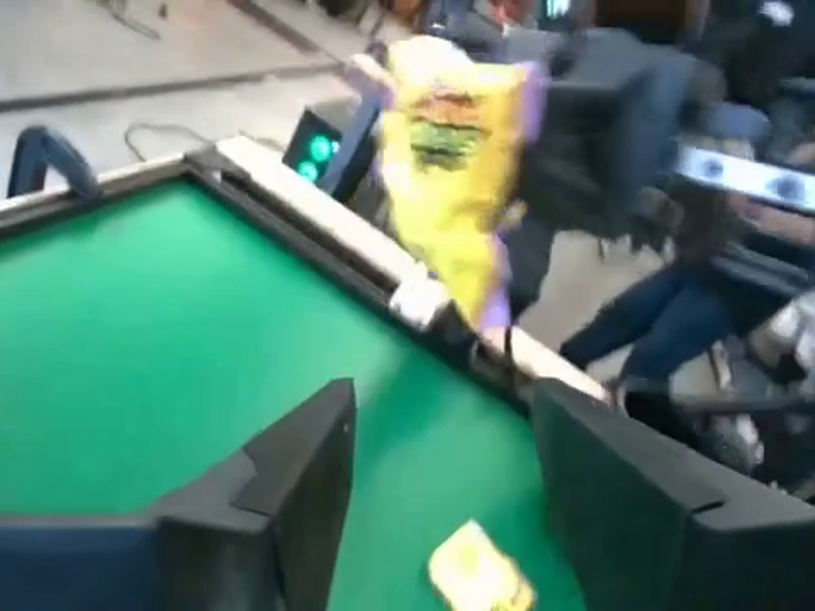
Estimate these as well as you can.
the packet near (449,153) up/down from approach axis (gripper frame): 4.4 cm up
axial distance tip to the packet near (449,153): 6.1 cm
